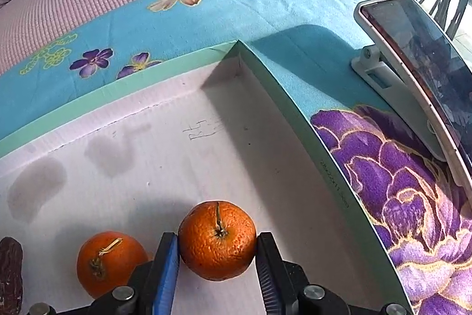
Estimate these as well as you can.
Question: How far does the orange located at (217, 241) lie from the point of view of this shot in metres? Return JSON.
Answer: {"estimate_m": 0.110}

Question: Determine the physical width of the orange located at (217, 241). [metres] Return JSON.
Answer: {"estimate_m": 0.032}

